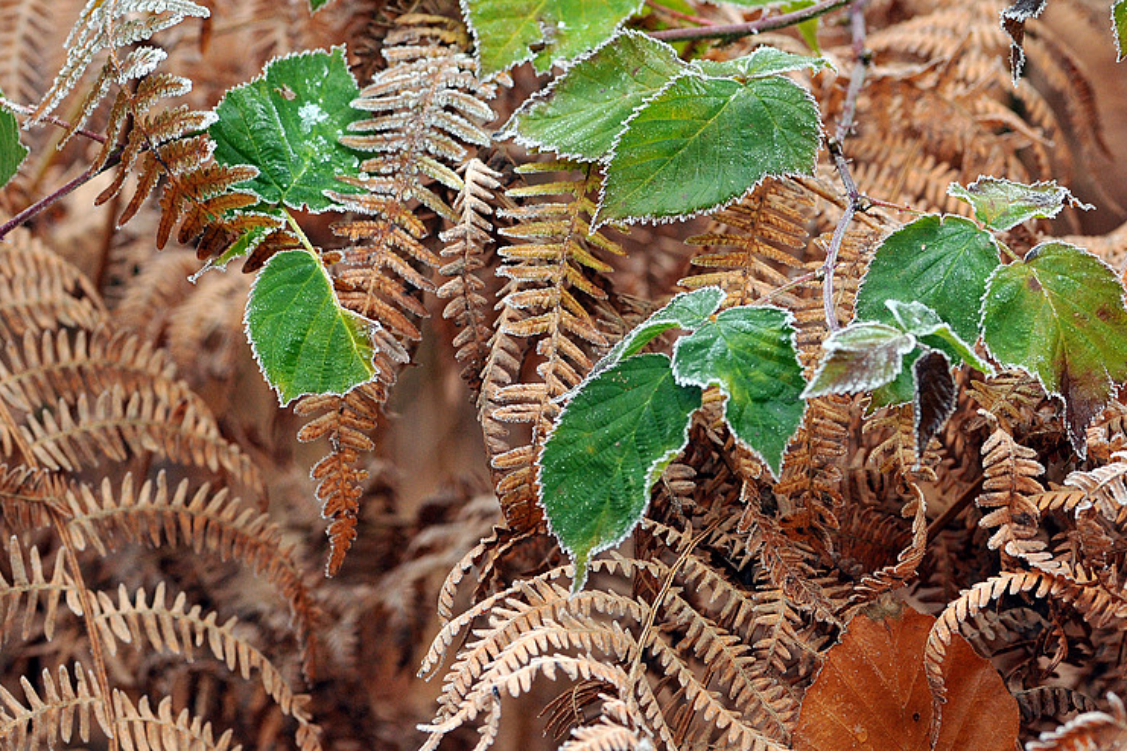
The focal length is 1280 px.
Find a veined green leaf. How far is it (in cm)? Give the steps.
Position in the image: (612, 455)
Opposite edges: (575, 589), (660, 354)
Apparent size = sqrt((660 - 575)**2 + (589 - 354)**2) = 250 px
True size ~ 5.9 cm
Distance from the camera = focal length * true size / apparent size = 1280 * 5.9 / 250 = 30.2 cm
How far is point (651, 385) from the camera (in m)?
0.307
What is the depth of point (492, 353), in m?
0.344
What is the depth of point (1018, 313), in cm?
30.6
